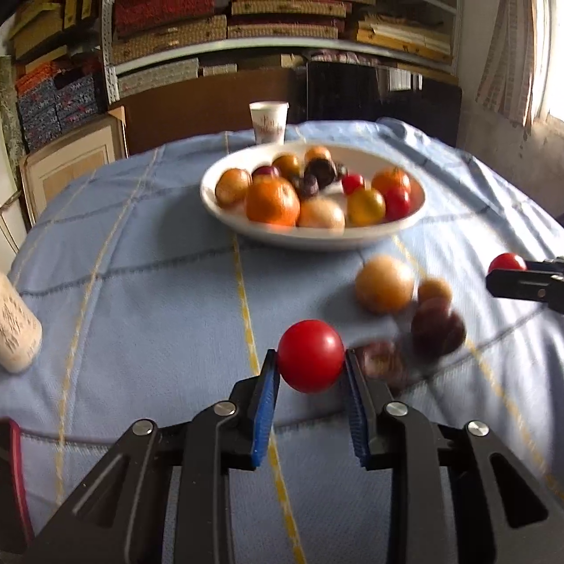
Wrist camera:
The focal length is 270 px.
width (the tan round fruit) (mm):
45
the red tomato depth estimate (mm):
104
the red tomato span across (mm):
28
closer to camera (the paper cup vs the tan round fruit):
tan round fruit
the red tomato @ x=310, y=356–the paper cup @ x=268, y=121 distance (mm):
458
